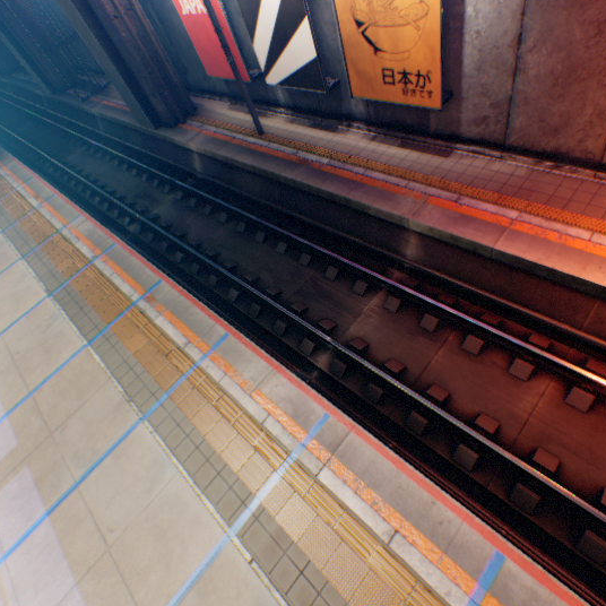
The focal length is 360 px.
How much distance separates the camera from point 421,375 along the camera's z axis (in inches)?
290

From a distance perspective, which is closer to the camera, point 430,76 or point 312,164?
point 430,76

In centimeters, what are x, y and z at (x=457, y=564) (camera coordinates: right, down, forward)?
(200, 339, 452)

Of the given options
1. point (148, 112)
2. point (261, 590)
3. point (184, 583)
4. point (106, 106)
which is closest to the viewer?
point (261, 590)

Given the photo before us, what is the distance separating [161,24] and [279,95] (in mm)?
6408

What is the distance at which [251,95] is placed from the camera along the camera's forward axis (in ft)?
46.1

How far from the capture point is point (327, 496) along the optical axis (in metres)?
5.46

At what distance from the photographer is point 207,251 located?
38.6ft

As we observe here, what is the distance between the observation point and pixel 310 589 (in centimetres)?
487

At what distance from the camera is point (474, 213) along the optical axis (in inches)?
310

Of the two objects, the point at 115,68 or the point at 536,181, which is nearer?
the point at 536,181

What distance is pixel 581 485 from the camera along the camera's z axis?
550 centimetres

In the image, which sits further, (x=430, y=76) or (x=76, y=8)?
(x=76, y=8)

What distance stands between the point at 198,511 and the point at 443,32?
10412 millimetres

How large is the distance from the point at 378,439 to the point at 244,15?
11.6 metres

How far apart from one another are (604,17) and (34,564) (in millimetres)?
13119

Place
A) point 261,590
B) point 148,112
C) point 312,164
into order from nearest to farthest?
point 261,590
point 312,164
point 148,112

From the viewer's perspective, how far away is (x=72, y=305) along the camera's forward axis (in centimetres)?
1033

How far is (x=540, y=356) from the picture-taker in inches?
260

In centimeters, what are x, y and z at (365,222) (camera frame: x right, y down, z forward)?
(170, -216, 966)

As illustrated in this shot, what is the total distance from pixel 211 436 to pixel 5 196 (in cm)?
1656

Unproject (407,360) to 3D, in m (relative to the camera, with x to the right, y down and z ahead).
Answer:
(2.27, 1.24, 7.67)

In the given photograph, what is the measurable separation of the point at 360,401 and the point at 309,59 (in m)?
9.02
